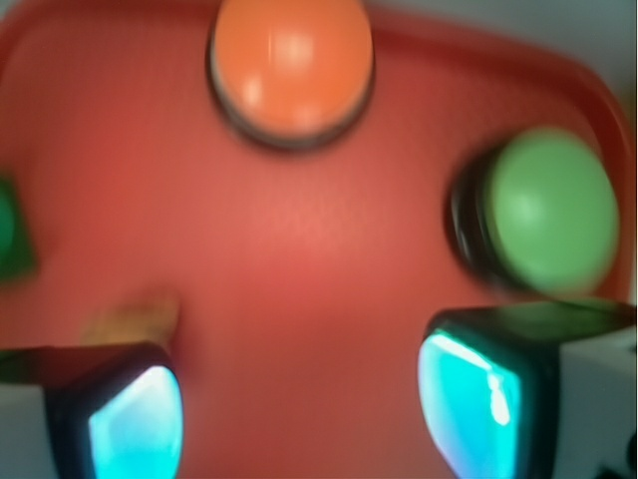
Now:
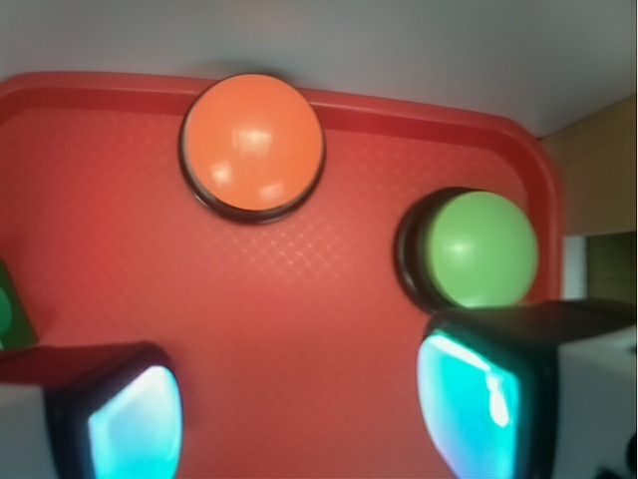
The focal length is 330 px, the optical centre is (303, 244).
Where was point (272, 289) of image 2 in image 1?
[298, 236]
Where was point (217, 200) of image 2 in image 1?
[244, 120]
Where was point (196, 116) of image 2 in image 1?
[229, 11]
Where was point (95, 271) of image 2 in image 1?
[105, 198]
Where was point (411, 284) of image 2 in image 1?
[464, 248]
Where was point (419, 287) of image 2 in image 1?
[474, 252]
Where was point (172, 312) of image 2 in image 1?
[185, 251]
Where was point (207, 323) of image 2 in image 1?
[222, 267]
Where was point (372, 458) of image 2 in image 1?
[395, 444]
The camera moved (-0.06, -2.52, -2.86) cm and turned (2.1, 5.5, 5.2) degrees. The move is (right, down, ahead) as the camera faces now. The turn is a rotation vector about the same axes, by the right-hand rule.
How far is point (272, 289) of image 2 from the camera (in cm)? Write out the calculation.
Same point in image 1: (298, 236)
Lens distortion: small
With the camera's turn undone = (298, 236) rotated by (-2.1, -5.5, -5.2) degrees = (266, 250)
Disparity in y = 250 − 289 = -39 px
Pixels from centre = 250 − 244 = 6 px
Depth = (focal length × move down − pixels from centre × move ahead) / disparity = (330 × (-2.52) − 6 × (-2.86)) / (-39) = (-831.6 − (-17.16)) / (-39) = -814.44 / (-39) = 20.9 cm
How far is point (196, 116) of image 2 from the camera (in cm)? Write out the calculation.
Same point in image 1: (229, 11)
Lens distortion: too large to triangulate
Estimated depth ≈ 16.6 cm
